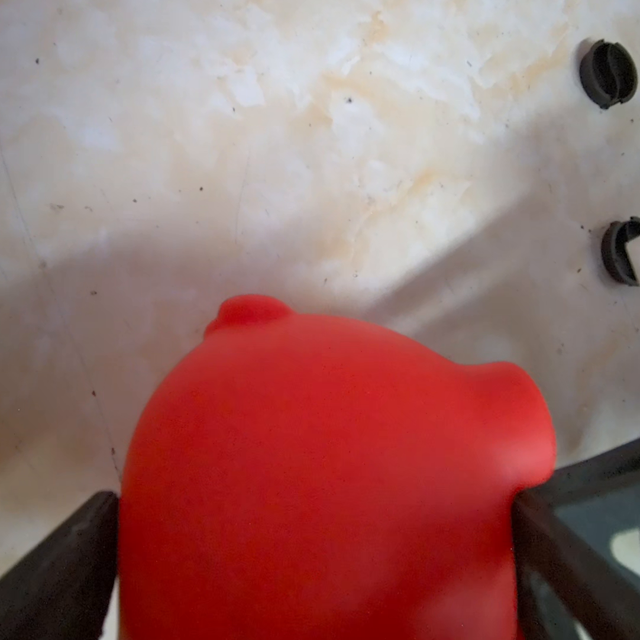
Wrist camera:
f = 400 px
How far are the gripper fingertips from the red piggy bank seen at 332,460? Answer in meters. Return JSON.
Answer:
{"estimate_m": 0.029}
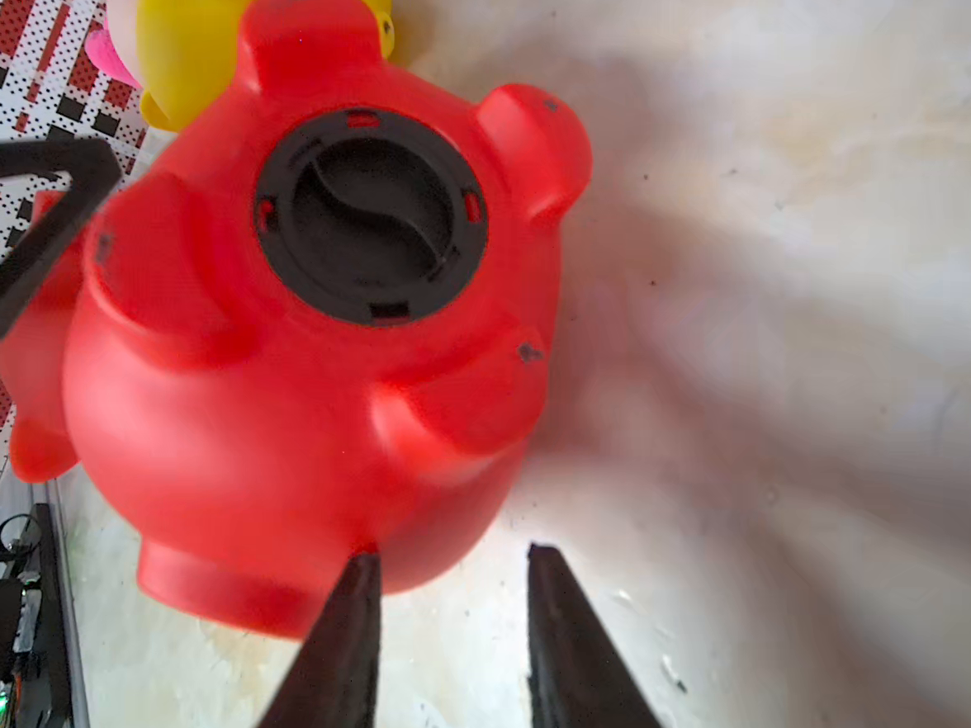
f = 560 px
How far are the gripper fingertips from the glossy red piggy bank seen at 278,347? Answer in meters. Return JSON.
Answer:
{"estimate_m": 0.050}
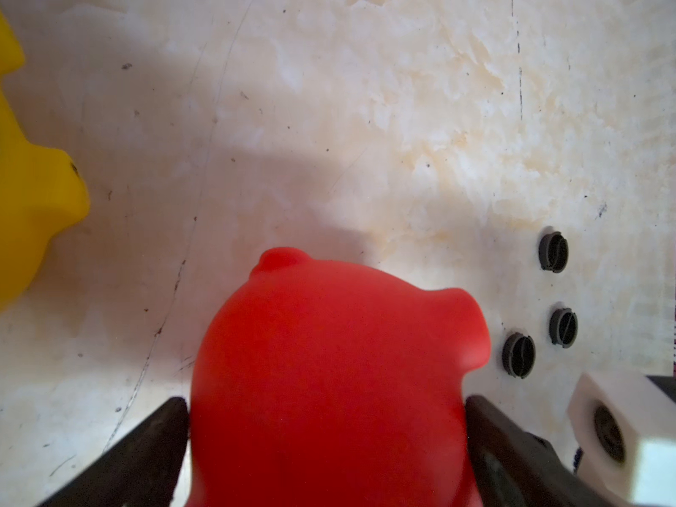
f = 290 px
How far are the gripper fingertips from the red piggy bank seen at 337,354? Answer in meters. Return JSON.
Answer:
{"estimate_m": 0.031}
